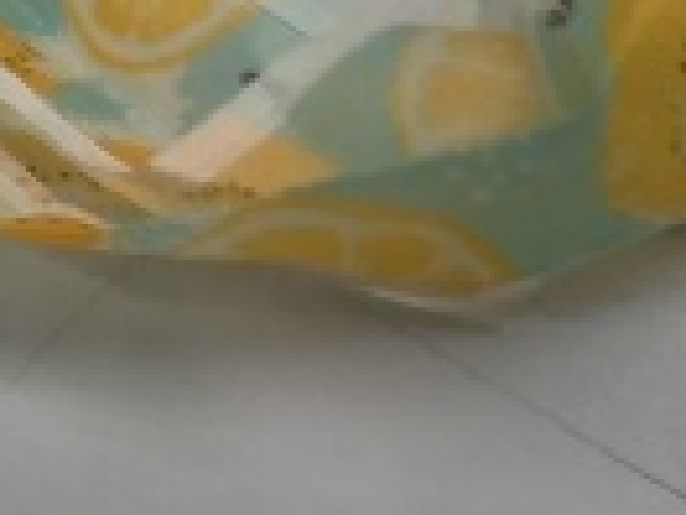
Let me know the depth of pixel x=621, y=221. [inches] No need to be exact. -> 6 inches.
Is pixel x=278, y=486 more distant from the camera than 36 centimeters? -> No.
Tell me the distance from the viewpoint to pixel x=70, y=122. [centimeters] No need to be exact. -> 18 centimeters.
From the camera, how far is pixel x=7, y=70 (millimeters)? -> 185 millimeters.
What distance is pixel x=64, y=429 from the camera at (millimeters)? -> 161 millimeters.
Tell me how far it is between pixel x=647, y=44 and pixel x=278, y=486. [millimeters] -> 74 millimeters.
